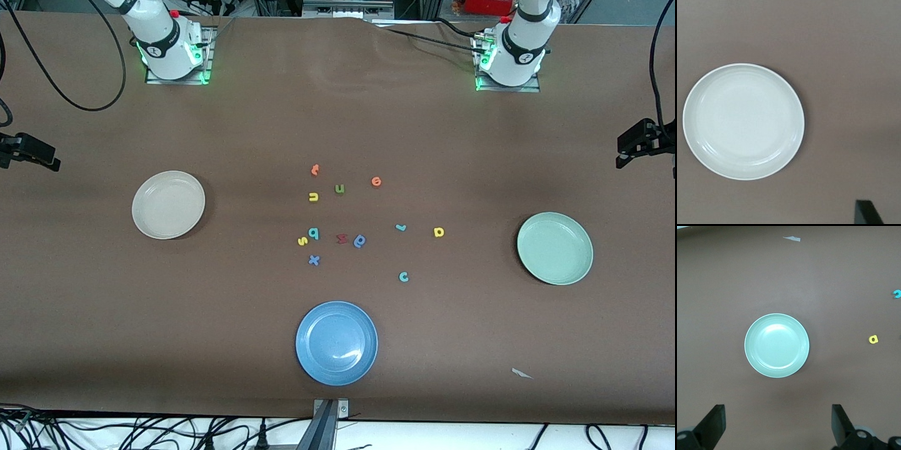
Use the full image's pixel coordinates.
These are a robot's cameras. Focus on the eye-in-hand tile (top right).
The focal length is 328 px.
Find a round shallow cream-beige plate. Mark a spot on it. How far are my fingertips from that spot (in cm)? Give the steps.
Where the fingertips would meet: pixel (761, 207), depth ≈ 16.4 cm
Round shallow cream-beige plate: pixel (743, 122), depth ≈ 55.1 cm
Forward = object depth - fingertip depth = 55.1 - 16.4 = 38.7 cm
Right of the fingertips ≈ -5.6 cm
Down from the fingertips ≈ -0.3 cm
Straight-line distance = √(forward² + right² + down²) = √(38.7² + (-5.6)² + (-0.3)²) = 39.1 cm
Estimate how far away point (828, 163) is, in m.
0.565
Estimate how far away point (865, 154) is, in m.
0.559
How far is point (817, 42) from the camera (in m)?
0.523
